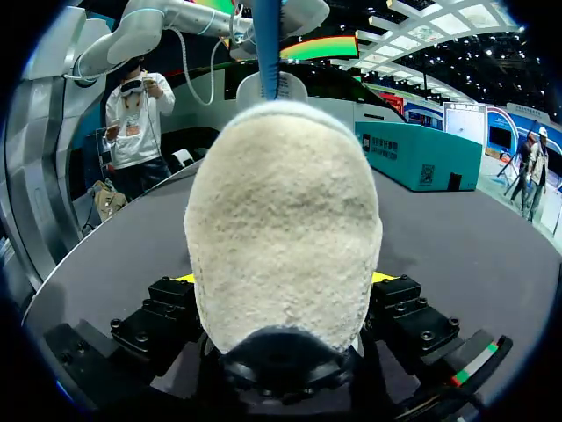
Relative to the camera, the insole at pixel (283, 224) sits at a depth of 0.2 ft.
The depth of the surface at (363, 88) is 7.3 ft.
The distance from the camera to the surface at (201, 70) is 6.9 ft.
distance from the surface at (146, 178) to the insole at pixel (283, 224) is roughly 4.4 ft
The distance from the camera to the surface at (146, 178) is 3.3 ft.
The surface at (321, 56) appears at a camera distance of 14.9 ft.
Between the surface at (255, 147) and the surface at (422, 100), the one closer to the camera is the surface at (255, 147).
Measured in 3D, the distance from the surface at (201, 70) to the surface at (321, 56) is 14.3 ft.
